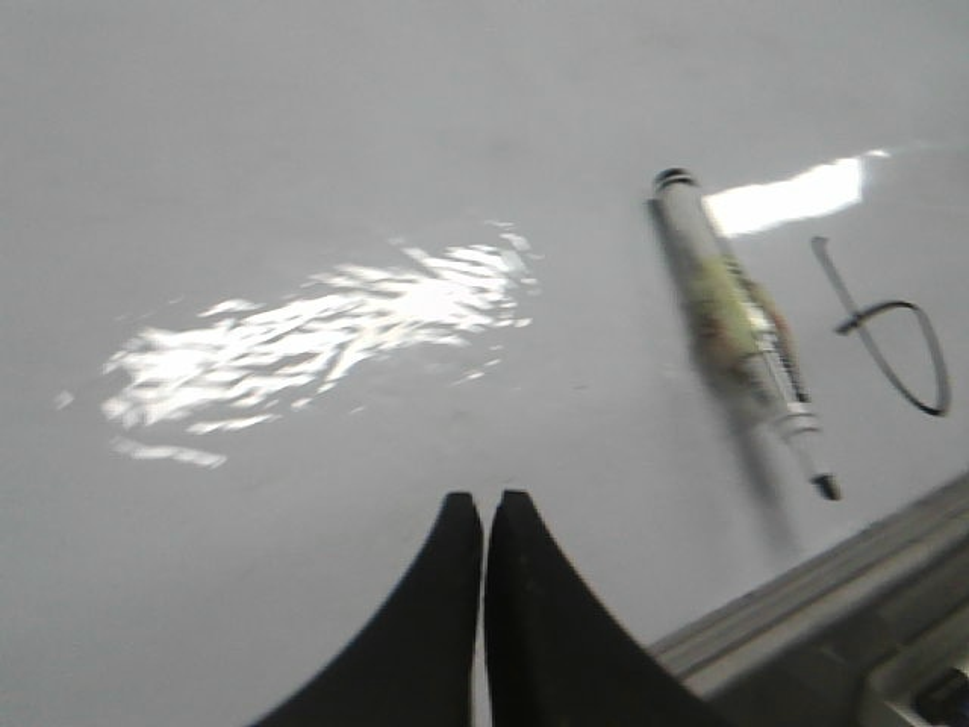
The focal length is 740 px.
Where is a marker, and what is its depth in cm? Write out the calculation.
Pixel: (742, 332)
Edges: (656, 196), (833, 476)
Size in pixels = √((833 - 656)² + (476 - 196)²) = 331 px
Physical size ≈ 12.7 cm
Distance = focal length × physical size / size in pixels = 740 × 12.7 / 331 = 28.4 cm
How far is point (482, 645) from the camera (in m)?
0.098
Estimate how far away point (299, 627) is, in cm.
19.0
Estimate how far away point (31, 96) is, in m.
0.240
